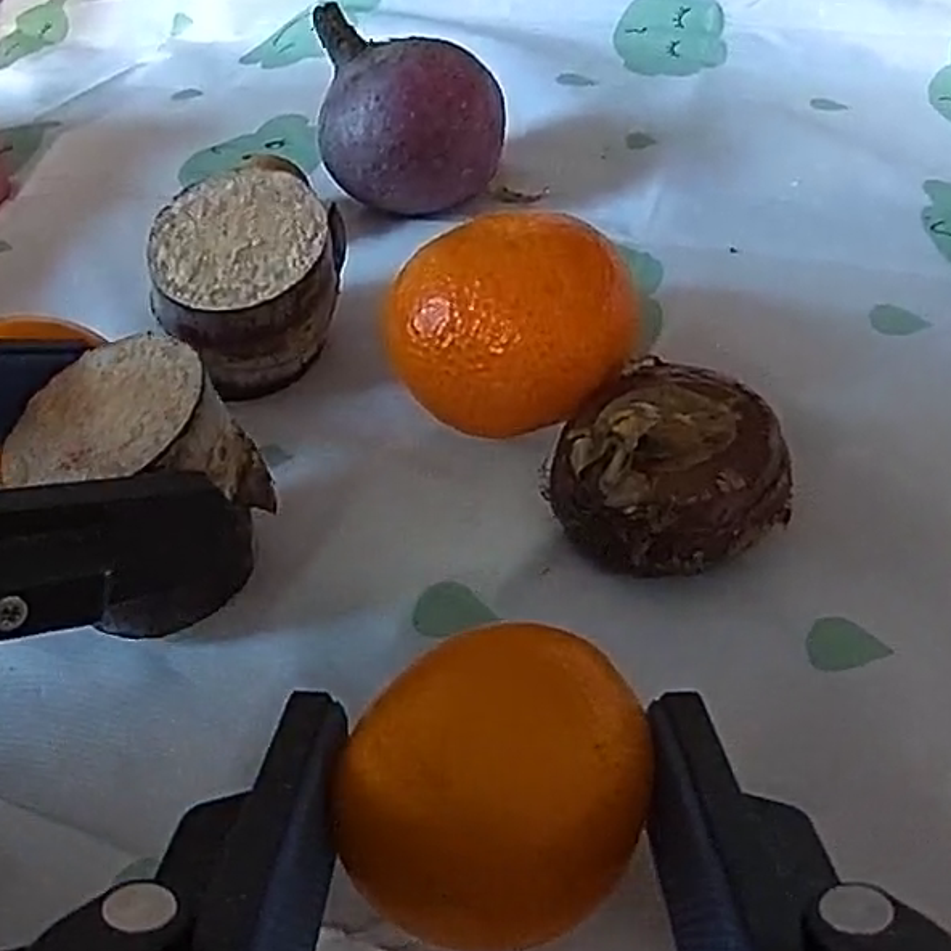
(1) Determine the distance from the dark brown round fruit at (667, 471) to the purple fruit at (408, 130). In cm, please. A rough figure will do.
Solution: 13
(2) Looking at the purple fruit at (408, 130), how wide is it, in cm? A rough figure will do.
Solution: 5
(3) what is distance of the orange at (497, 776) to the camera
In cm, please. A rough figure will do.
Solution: 10
